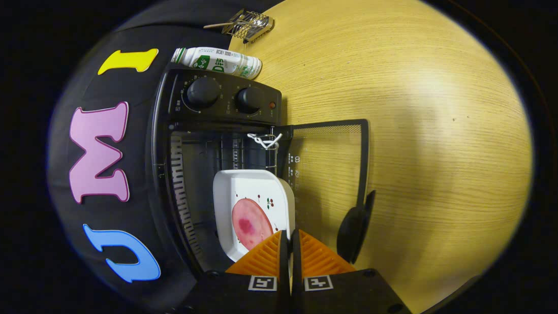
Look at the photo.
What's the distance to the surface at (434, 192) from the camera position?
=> Close to 12.1 cm.
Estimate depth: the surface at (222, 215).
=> I'd estimate 23.4 cm.
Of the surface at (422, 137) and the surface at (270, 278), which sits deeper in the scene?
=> Probably the surface at (422, 137).
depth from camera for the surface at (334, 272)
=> Its depth is about 7.0 cm.
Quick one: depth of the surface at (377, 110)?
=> Approximately 17.0 cm.
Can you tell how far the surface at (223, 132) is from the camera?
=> 20.8 cm.
